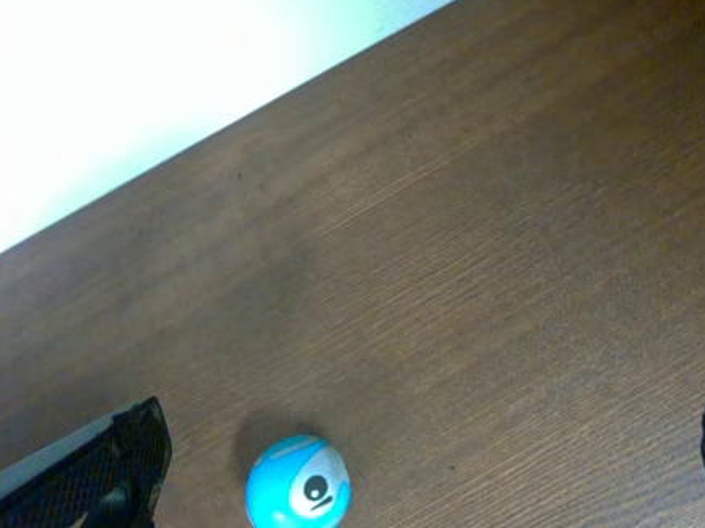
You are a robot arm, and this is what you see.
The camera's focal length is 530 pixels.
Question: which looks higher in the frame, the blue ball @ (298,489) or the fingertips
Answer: In the frame, the fingertips appear higher than the blue ball @ (298,489).

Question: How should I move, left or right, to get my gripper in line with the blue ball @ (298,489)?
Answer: Going by the photo, left.

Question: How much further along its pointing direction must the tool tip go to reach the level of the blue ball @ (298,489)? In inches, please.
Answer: 5.0 inches forward.

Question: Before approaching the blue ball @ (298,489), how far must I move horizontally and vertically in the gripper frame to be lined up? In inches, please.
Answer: You'd move 2.6 inches left and 6.7 inches down.

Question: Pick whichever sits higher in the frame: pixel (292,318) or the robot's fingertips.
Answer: In the frame, pixel (292,318) appears higher than the robot's fingertips.

